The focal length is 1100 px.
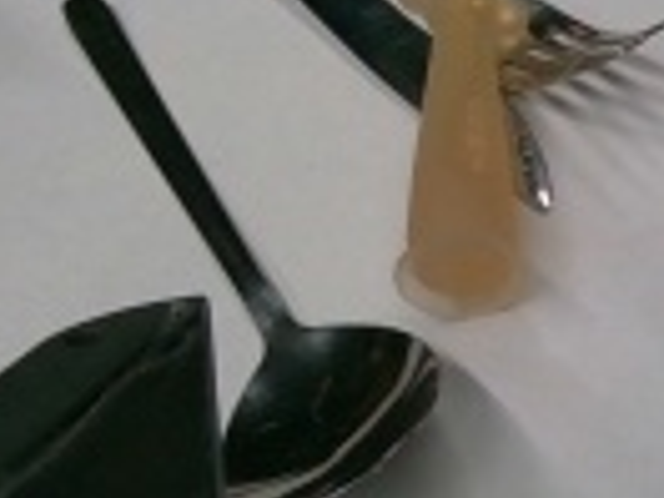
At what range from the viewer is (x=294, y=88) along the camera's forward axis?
0.792ft

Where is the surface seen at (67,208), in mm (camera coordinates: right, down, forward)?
(-50, -8, 238)

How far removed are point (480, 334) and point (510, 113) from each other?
0.053 metres

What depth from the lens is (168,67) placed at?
262 mm

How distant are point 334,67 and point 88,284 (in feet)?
0.221

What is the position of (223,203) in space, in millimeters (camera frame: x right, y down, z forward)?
(-19, -9, 223)

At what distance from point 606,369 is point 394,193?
60 mm

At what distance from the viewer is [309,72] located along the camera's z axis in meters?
0.244

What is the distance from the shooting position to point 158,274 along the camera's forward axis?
0.215m

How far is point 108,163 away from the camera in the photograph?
0.244m

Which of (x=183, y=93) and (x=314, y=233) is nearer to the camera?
(x=314, y=233)

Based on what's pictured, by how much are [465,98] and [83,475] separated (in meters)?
0.134

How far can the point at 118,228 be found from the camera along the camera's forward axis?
22.8cm

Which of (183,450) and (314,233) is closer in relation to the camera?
(183,450)

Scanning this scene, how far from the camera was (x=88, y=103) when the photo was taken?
0.262 meters

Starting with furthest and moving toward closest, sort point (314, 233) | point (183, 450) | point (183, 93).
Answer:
1. point (183, 93)
2. point (314, 233)
3. point (183, 450)

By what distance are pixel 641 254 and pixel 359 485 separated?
59 mm

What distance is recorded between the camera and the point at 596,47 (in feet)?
0.695

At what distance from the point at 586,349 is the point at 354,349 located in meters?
0.036

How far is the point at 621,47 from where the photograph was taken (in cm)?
20.8

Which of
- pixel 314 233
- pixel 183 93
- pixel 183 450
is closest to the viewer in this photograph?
pixel 183 450

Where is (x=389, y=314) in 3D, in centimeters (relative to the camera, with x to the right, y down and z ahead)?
(1.0, 1.1, 18.8)
